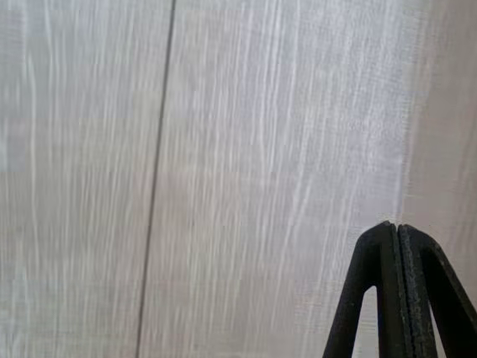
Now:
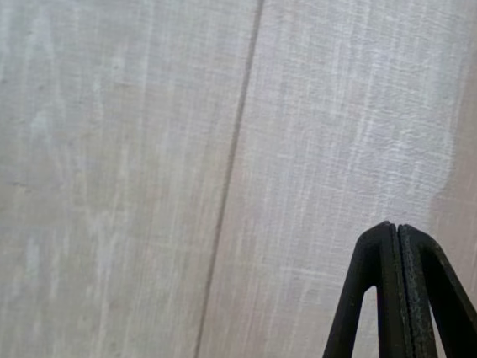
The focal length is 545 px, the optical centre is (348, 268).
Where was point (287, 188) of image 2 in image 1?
[215, 268]
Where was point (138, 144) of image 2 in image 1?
[34, 235]
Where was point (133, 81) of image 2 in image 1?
[20, 166]
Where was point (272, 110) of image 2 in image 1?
[190, 186]
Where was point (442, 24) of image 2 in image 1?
[383, 76]
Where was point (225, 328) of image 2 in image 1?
out of view
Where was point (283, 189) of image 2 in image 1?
[211, 270]
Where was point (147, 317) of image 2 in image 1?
out of view
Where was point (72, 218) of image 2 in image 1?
out of view
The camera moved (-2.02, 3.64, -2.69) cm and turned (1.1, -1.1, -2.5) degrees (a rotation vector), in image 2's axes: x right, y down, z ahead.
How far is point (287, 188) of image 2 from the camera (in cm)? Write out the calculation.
In image 1: (215, 268)
Lens distortion: small
With the camera's turn undone = (215, 268) rotated by (-1.1, 1.1, 2.5) degrees = (226, 273)
Parallax in y = 273 - 188 = 85 px
Pixels from centre = 273 - 268 = 5 px
Depth = (focal length × move down - pixels from centre × move ahead) / parallax = (545 × 3.64 - 5 × (-2.69)) / 85 = (1983.8 - (-13.45)) / 85 = 1997.25 / 85 = 23.5 cm
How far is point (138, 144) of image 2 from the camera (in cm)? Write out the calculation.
In image 1: (34, 235)
Lens distortion: small
With the camera's turn undone = (34, 235) rotated by (-1.1, 1.1, 2.5) degrees = (50, 233)
Parallax in y = 233 - 144 = 89 px
Pixels from centre = 233 - 268 = -35 px
Depth = (focal length × move down - pixels from centre × move ahead) / parallax = (545 × 3.64 - (-35) × (-2.69)) / 89 = (1983.8 - 94.15) / 89 = 1889.65 / 89 = 21.2 cm
